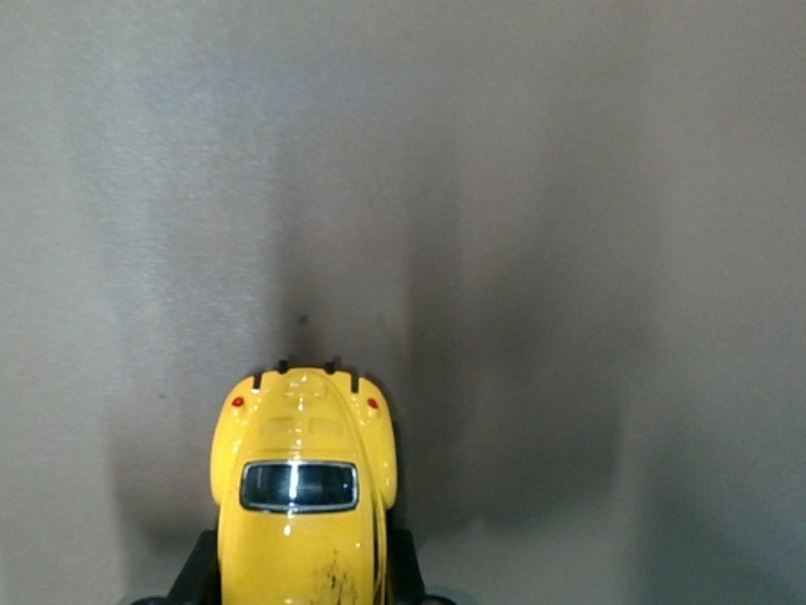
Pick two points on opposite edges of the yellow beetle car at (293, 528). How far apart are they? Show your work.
Actual size ~ 3.8 cm
Edge pixels: (218, 528), (385, 528)
Size in the image = 385 - 218 = 167 px
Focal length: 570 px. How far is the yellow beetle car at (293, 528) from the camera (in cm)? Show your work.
Depth = focal length * actual size / size in the image = 570 * 3.8 / 167 = 13.0 cm
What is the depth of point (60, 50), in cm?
13.3
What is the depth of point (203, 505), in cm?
15.9
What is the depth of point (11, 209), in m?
0.140
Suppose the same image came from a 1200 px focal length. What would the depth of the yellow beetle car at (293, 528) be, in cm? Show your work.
Depth = focal length * actual size / size in the image = 1200 * 3.8 / 167 = 27.3 cm
